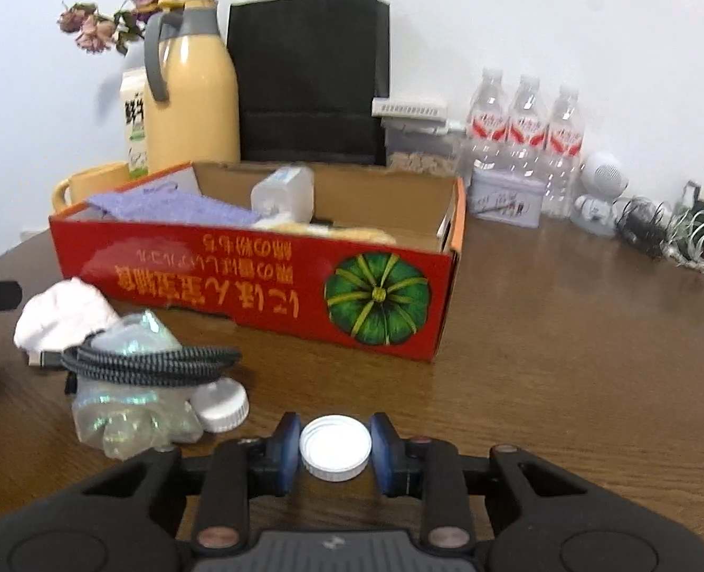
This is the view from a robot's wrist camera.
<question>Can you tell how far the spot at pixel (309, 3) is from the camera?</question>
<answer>47.5 cm</answer>
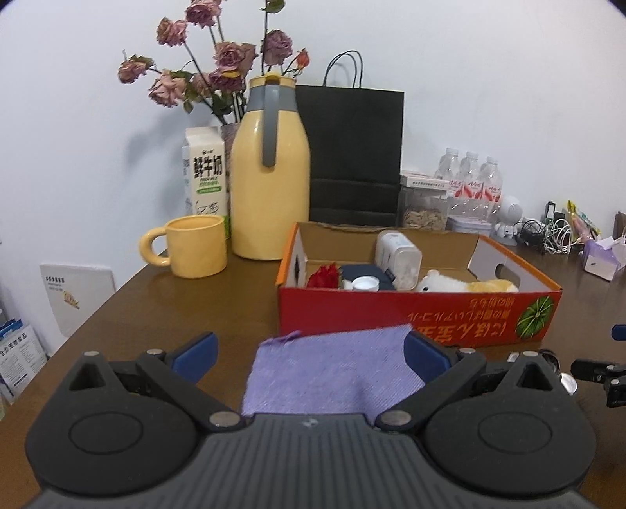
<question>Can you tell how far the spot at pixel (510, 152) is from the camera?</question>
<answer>64.2 cm</answer>
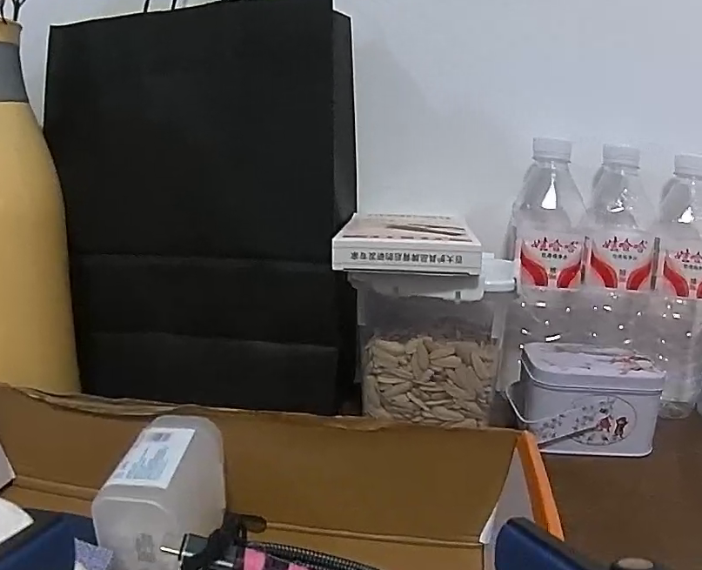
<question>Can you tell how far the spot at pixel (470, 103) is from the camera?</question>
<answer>54.4 cm</answer>
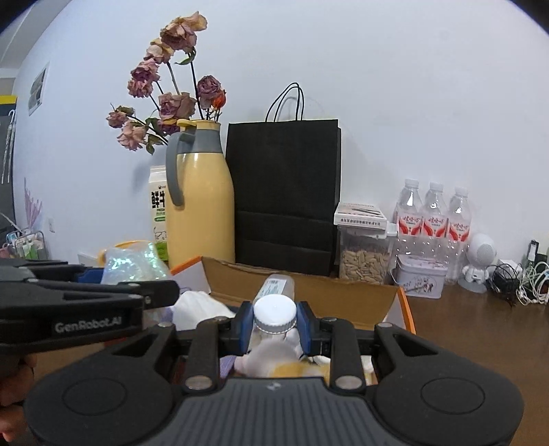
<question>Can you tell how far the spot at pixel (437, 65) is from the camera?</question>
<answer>40.2 cm</answer>
